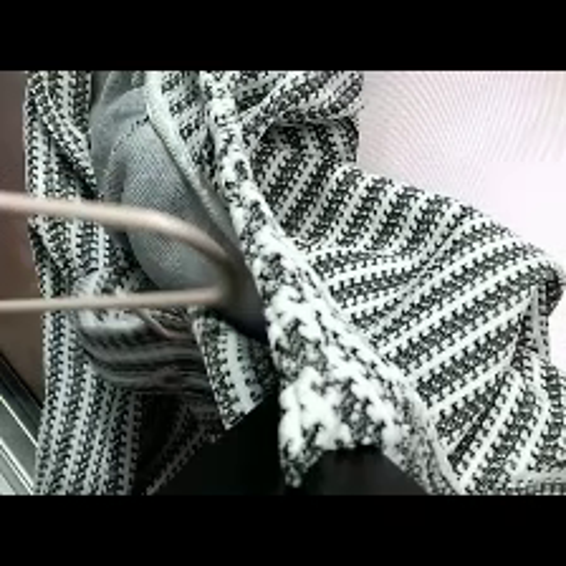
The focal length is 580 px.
**Question:** Of the two, pixel 231,461 and pixel 34,392, which is closest to the camera?
**Answer:** pixel 231,461

**Question:** Estimate depth: pixel 26,451. In inches, please. Just the number.
**Answer:** 18.2

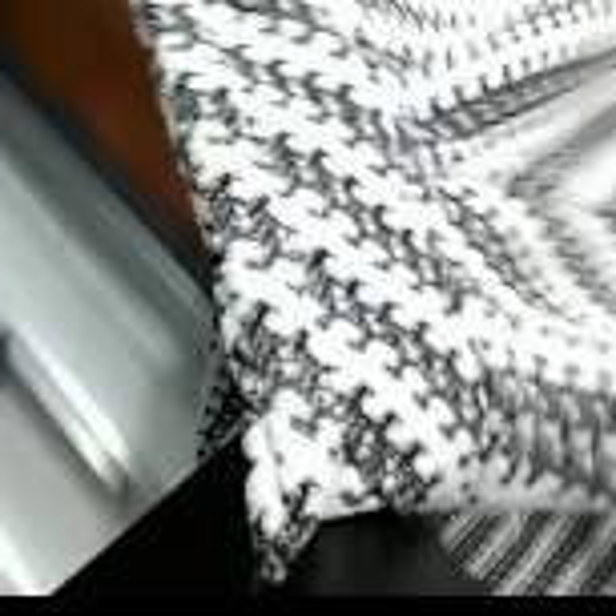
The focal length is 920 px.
**Question:** Estimate depth: pixel 130,191. In inches, please. Just the number.
**Answer:** 22.4

